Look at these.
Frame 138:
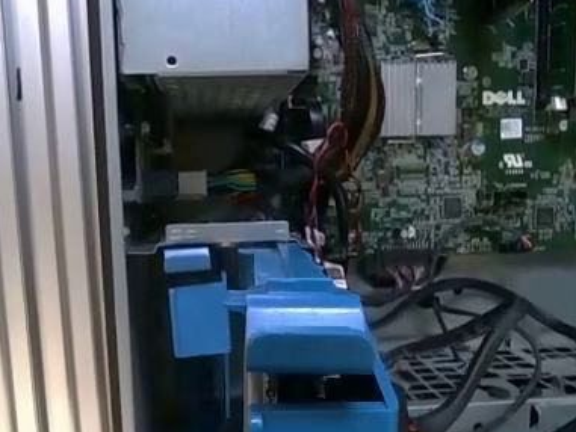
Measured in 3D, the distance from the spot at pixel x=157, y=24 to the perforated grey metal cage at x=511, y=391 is 0.242m.
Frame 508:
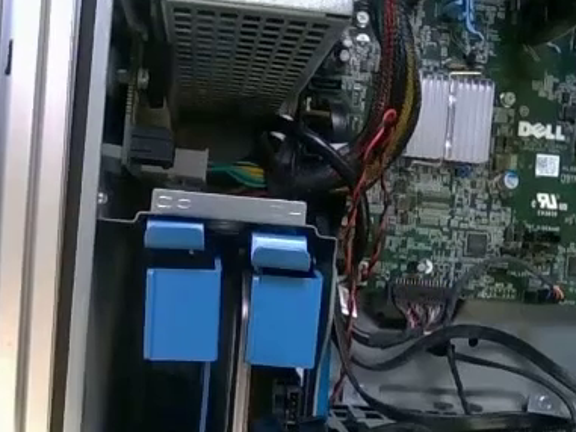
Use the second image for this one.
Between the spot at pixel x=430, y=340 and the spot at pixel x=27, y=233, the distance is 0.220m.
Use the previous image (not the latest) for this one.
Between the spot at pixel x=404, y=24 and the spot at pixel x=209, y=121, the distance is 0.124m.
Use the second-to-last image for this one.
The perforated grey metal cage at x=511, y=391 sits 0.305m from the camera.
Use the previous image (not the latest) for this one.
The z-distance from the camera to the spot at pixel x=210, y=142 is 0.343m.
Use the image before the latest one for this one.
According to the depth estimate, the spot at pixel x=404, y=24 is 0.355m from the camera.
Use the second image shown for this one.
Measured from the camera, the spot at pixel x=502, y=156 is 0.326m away.
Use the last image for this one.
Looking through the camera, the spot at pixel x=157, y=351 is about 0.164m away.
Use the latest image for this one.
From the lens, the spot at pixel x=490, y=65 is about 0.329m away.
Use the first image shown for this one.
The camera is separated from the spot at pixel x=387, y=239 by 0.362m.
